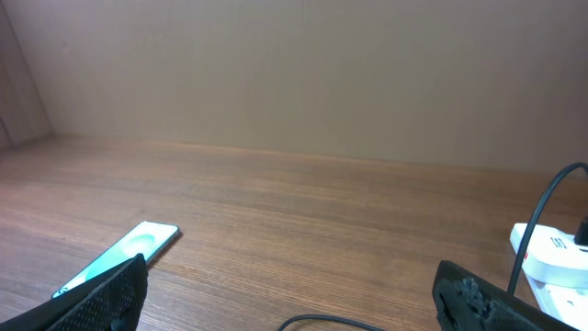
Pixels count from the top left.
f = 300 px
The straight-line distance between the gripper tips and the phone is 15 in.
